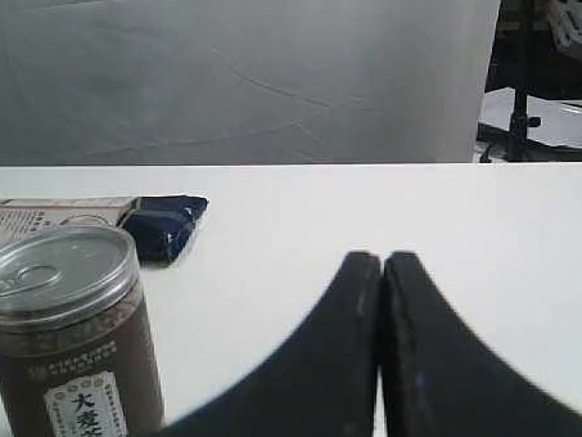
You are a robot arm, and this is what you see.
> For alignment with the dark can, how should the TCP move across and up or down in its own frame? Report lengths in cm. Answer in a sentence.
Move the gripper 13.6 centimeters left and 11.2 centimeters down.
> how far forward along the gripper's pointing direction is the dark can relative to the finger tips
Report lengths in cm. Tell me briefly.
13.9 centimeters along the approach axis.
